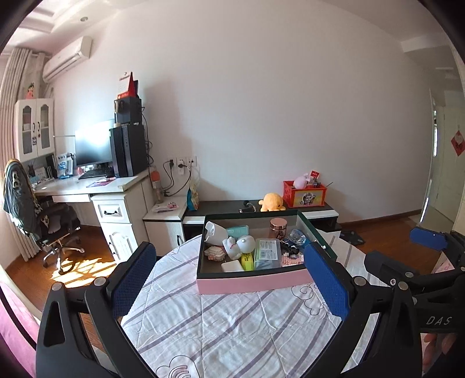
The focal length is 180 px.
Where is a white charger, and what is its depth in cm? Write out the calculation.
Pixel: (232, 265)
Endpoints: (221, 267), (241, 265)
Size in the image = sqrt((241 - 221)**2 + (267 - 265)**2) = 20 px
Real size ~ 4.0 cm
Depth = focal length * real size / size in the image = 180 * 4.0 / 20 = 36.0 cm
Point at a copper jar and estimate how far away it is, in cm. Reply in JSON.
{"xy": [277, 227], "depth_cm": 44.4}
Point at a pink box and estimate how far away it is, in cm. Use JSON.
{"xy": [256, 282], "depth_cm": 29.9}
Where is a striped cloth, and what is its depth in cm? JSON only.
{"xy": [232, 326], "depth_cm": 23.4}
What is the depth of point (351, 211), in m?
1.636
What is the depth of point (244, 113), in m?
1.340
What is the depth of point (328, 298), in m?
0.071
